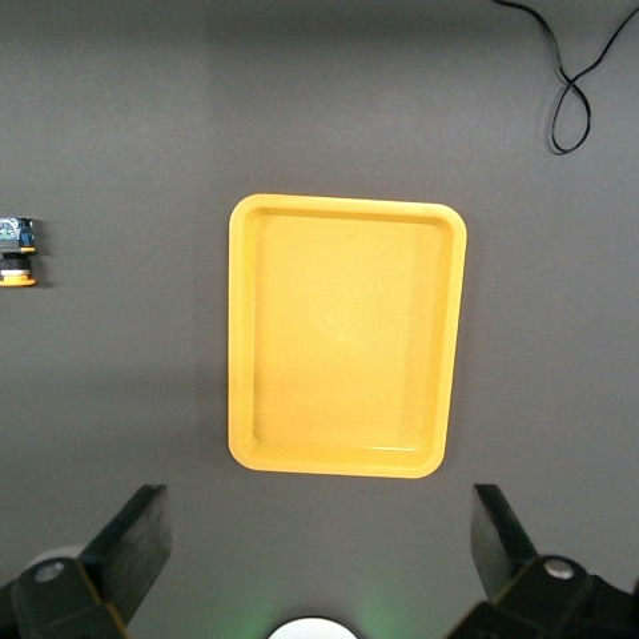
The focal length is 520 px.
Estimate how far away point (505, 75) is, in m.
0.57
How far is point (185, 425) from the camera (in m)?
0.66
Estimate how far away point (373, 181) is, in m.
0.59
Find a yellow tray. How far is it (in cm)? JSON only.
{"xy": [344, 334], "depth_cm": 63.1}
